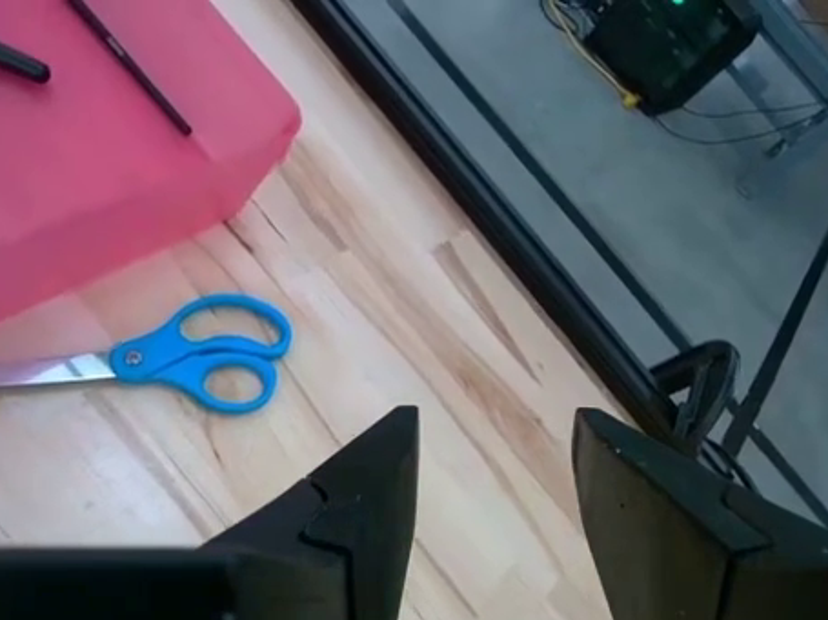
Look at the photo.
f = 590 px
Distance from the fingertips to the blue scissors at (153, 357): 194mm.
